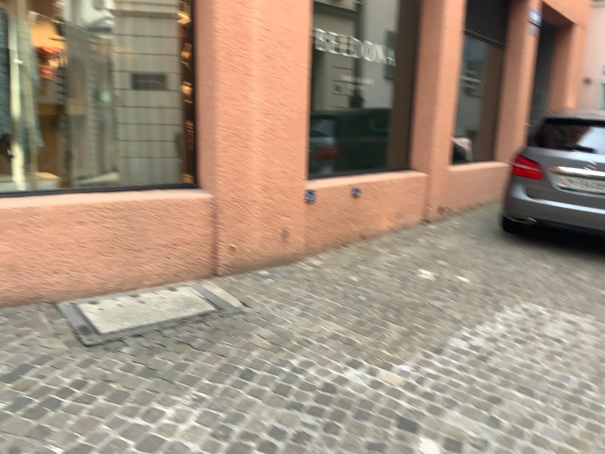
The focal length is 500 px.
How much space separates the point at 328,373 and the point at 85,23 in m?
2.86

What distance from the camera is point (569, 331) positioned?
11.4ft

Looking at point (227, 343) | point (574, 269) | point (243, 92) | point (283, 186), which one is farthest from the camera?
point (574, 269)

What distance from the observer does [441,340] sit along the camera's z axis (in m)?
3.17

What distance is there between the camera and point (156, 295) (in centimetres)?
345

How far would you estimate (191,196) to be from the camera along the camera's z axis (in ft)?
12.2

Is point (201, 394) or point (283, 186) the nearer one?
point (201, 394)

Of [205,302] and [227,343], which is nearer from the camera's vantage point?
[227,343]

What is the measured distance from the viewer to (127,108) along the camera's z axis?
12.4 feet

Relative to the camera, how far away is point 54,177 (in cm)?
367

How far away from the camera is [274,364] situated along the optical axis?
2656 mm

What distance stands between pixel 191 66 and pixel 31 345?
237 cm

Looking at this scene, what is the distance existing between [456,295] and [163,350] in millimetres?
2350

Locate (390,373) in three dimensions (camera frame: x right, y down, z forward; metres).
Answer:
(0.50, 0.79, 2.71)

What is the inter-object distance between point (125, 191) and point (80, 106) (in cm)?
68

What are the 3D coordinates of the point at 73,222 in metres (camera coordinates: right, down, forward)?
(-1.45, -0.03, 3.24)

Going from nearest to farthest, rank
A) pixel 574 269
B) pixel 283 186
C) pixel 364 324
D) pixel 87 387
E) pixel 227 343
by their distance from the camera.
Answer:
1. pixel 87 387
2. pixel 227 343
3. pixel 364 324
4. pixel 283 186
5. pixel 574 269

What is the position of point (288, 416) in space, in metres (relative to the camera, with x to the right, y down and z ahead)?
(-0.04, 0.84, 2.24)

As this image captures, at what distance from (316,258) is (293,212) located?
56 centimetres

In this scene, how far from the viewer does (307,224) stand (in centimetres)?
441

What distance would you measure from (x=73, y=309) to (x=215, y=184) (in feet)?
4.48

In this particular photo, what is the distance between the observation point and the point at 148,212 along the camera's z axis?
11.6ft
